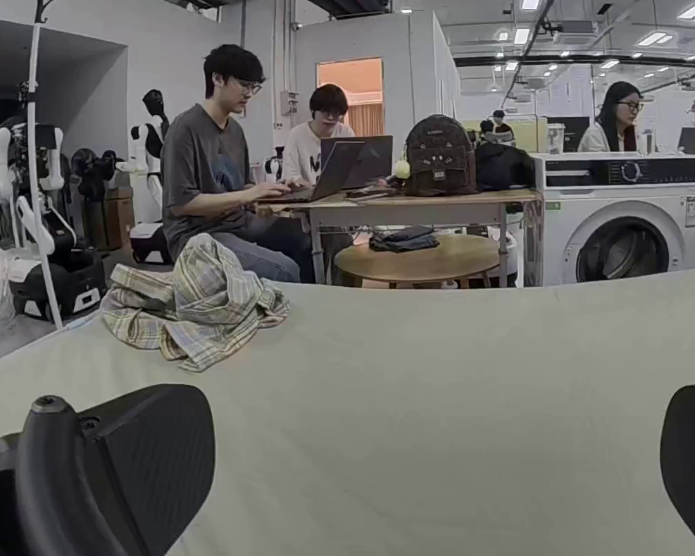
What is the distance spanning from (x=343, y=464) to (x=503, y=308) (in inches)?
19.04

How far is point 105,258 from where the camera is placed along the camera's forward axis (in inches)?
153.43

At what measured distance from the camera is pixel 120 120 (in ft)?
13.326

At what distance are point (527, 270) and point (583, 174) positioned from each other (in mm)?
457

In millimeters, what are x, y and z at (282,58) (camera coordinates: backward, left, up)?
(-5504, 1120, 3262)

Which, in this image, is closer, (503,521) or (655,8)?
(503,521)

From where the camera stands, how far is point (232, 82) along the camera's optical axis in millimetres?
1380

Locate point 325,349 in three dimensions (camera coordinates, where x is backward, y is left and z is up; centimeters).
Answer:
(-66.8, 3.8, -11.9)

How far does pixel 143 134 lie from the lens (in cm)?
311.5

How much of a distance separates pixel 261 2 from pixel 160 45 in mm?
1854

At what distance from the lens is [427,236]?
6.299ft

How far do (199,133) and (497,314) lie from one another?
1252mm

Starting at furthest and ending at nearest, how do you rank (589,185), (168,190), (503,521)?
(168,190) → (589,185) → (503,521)

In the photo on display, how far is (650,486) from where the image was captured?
27.6 centimetres

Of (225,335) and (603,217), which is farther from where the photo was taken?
(603,217)

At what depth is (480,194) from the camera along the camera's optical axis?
123.4 cm

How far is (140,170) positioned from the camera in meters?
3.321

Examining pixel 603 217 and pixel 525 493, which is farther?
pixel 603 217

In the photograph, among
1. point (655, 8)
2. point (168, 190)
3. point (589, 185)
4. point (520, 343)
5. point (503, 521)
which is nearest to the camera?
point (503, 521)

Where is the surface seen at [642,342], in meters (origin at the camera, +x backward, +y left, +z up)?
(-0.513, -0.449, -0.126)

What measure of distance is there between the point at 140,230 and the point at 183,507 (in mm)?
3826

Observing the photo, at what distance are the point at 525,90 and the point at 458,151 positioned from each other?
6.561 meters

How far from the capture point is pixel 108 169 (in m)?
3.688
